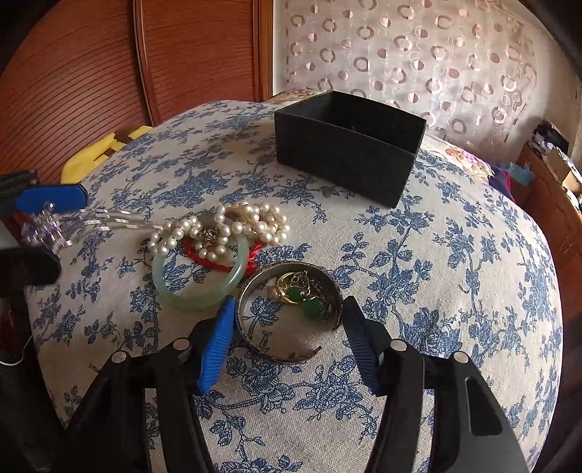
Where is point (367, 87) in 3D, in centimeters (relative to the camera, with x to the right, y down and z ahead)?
(68.7, -140.0, 153.9)

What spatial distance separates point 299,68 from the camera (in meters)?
1.68

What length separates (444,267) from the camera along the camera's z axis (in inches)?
5.72

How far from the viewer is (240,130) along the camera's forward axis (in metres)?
0.28

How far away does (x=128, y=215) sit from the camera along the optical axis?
17.9 cm

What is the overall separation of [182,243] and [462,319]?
0.708ft

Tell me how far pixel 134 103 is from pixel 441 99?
2.10 m

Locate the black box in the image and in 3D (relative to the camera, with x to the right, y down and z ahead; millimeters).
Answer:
[349,146], at (48, -80, 163)

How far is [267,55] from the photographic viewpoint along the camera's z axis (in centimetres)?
161.1

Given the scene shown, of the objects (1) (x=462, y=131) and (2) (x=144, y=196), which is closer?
(2) (x=144, y=196)

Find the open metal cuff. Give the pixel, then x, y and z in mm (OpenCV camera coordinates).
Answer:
(287, 309), at (-1, 38, 129)

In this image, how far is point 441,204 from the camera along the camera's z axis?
0.626 feet

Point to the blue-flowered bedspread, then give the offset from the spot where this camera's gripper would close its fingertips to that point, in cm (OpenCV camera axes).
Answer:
(454, 254), offset (13.9, -2.9, 2.3)

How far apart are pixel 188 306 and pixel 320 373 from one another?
88 millimetres

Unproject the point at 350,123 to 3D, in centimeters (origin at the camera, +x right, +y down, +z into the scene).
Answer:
(7.9, -15.8, 25.2)

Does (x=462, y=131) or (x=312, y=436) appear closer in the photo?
(x=312, y=436)

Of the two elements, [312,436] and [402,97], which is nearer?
[312,436]

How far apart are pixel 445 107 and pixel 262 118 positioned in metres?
1.92

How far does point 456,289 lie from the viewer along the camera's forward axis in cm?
13.3

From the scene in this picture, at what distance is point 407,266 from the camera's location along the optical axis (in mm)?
147
